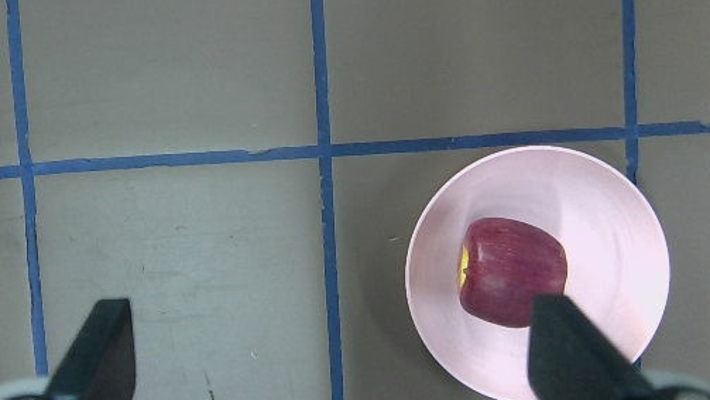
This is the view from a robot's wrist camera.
Input: Quick check: is the apple less than 100 mm wide?
Output: Yes.
Input: left or right: which way must the plate at (610, 215) shift to be centred horizontally in the frame?
Output: Left.
Input: From the plate at (610, 215) to the apple at (511, 270): what is the 3D move in camera-relative left/right, up/down and forward/back? Measure in millimetres.
Output: Left 99 mm, down 31 mm, back 63 mm.
